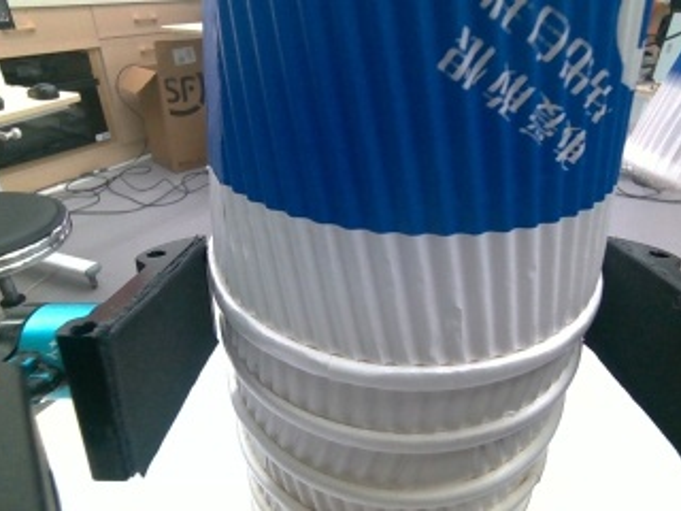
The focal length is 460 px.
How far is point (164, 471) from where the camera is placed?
354 millimetres

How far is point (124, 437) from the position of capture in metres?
0.067

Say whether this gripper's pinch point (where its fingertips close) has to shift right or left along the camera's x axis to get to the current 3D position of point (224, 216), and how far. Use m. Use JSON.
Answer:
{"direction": "left", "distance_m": 0.031}

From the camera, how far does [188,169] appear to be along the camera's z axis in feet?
8.461

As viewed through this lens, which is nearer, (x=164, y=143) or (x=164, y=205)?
(x=164, y=205)

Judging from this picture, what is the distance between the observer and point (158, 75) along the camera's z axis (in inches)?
90.44

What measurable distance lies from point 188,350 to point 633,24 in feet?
0.265

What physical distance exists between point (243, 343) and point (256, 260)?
0.018m

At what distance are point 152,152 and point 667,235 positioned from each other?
8.621 ft

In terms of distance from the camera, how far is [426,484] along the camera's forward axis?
0.072m

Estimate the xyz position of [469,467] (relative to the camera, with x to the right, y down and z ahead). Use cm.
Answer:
(2.0, 3.3, 7.2)

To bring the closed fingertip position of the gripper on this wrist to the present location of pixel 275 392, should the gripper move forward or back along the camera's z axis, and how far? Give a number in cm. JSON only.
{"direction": "back", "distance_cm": 3.9}

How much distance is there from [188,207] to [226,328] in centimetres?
222.2

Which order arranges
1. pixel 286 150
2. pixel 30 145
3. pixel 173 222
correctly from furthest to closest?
pixel 30 145 > pixel 173 222 > pixel 286 150

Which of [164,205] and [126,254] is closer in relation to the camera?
[126,254]

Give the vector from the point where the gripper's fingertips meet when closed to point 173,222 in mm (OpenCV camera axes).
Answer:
(-746, -147, 1945)

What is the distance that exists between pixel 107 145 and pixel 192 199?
749 millimetres

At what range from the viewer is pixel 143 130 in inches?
106.33

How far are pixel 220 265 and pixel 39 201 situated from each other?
117.4 cm

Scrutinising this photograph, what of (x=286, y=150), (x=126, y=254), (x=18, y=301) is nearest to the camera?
(x=286, y=150)

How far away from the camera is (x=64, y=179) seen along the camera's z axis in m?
2.457

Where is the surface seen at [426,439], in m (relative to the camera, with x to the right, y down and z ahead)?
(0.012, 0.026, 0.065)

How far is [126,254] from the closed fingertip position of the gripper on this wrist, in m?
1.912

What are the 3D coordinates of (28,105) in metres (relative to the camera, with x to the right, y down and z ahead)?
(-0.858, -0.414, 1.295)

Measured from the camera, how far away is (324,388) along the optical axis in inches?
2.58

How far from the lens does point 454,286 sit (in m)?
0.055

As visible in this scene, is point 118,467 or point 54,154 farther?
point 54,154
